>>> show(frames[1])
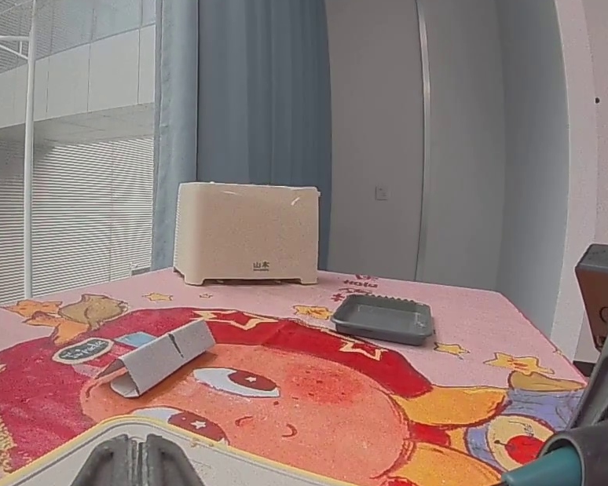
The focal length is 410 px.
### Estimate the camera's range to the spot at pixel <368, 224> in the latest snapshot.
289.2 cm

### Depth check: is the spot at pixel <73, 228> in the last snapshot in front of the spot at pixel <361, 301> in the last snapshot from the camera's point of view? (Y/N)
N

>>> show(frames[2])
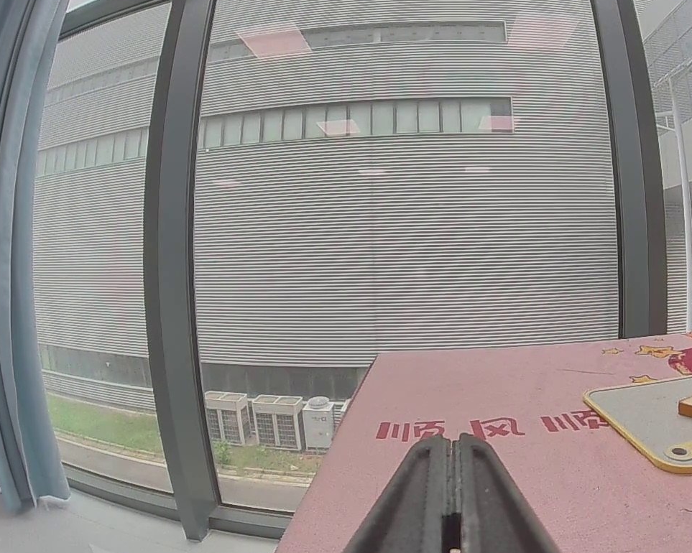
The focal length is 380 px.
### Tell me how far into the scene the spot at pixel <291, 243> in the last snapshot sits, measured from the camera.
121.3 cm

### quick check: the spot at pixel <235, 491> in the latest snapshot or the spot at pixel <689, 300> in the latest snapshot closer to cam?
the spot at pixel <689, 300> in the latest snapshot

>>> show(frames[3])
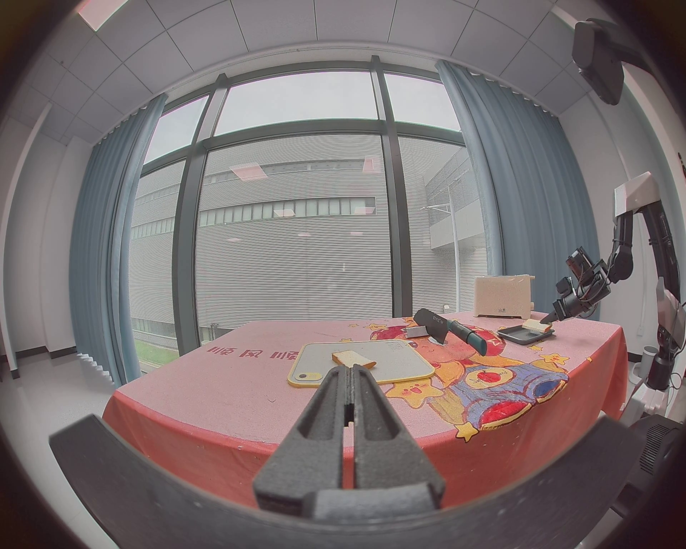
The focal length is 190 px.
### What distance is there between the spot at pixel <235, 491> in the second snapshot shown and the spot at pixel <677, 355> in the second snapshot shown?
146.6 cm

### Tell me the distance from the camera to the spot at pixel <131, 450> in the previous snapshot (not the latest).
136.4 cm

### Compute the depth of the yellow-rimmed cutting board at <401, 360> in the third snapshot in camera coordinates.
34.7 cm

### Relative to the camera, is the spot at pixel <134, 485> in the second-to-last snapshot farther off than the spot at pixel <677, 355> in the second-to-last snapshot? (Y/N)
Y

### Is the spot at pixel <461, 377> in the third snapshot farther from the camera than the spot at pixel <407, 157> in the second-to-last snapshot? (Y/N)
N

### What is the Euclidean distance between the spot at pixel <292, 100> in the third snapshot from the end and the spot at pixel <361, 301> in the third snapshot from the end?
164.7 cm

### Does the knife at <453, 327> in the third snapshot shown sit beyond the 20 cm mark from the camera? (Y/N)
Y

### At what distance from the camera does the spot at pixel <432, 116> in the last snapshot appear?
115.9 cm

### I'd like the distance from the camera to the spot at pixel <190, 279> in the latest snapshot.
111.1 cm

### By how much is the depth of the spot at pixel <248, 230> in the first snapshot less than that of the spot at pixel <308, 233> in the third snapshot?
53.0 cm

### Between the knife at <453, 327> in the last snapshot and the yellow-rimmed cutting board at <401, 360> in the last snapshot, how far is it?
14.4 cm

